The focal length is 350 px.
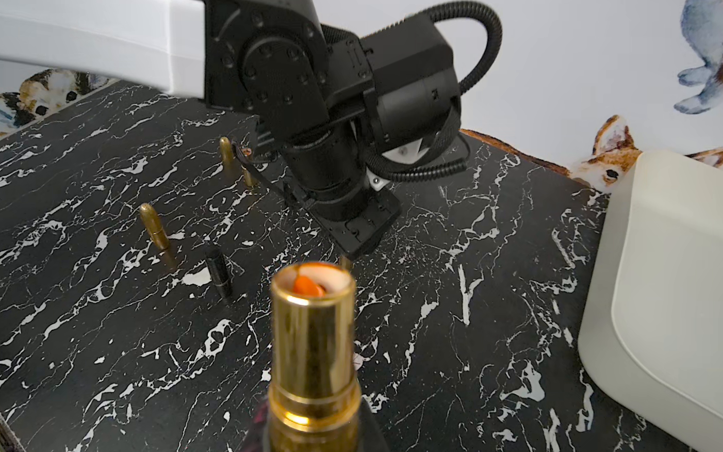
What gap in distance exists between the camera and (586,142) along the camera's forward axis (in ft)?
1.94

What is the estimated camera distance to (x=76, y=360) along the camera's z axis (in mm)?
337

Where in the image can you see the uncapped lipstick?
(313, 335)

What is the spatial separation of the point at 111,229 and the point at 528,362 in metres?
0.54

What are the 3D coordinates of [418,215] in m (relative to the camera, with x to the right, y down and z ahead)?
(0.079, -0.015, 0.519)

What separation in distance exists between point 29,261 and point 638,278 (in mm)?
780

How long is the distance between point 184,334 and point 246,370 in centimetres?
8.2

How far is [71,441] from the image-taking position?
29.8cm

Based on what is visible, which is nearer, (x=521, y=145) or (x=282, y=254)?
(x=282, y=254)

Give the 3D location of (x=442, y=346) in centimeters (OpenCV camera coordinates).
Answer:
(8.7, 12.6, 40.5)

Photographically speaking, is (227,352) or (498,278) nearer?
(227,352)

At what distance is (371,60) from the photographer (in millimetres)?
208

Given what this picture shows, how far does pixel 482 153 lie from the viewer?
0.62 meters

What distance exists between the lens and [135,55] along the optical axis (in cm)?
14.7

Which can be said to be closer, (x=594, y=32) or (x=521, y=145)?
(x=594, y=32)

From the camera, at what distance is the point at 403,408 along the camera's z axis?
0.36m

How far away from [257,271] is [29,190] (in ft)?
1.25

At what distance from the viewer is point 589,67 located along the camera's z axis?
53.1 centimetres
